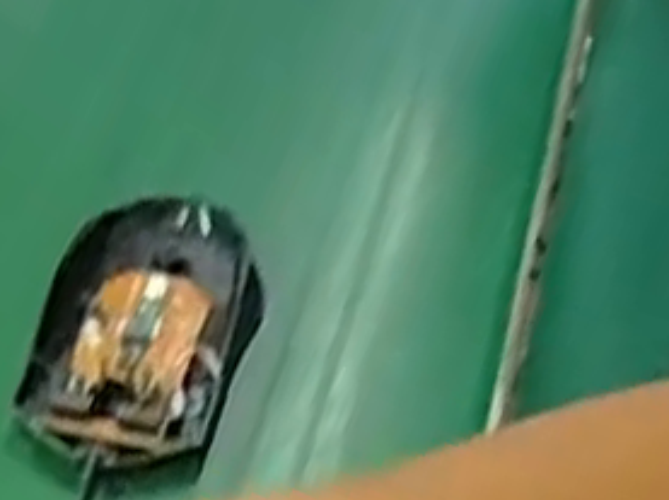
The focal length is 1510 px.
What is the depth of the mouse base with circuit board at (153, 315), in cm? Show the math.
Edges: (200, 198), (85, 462)
Real size ≈ 9.0 cm
Size in the image = √((200 − 85)² + (462 − 198)²) = 288 px
Depth = focal length × real size ÷ size in the image = 1510 × 9.0 ÷ 288 = 47.2 cm
